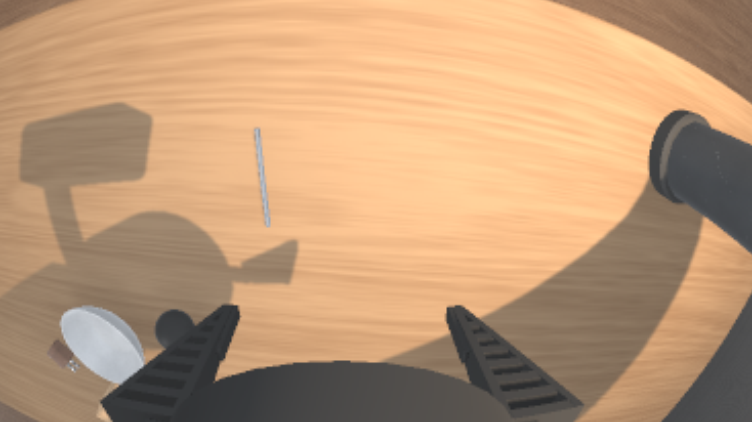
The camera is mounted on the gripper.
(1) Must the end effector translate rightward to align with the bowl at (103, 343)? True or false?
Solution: False.
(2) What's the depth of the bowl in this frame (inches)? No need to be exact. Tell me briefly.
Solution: Its depth is about 15 in.
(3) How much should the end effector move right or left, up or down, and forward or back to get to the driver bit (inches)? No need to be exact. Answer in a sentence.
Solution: Move 2 in to the left, 0 in up and 6 in forward.
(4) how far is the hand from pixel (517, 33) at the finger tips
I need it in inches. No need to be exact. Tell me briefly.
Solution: I estimate 9 in.
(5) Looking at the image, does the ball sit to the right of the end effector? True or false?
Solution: False.
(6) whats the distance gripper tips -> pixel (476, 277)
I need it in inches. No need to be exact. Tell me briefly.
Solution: 9 in, roughly.
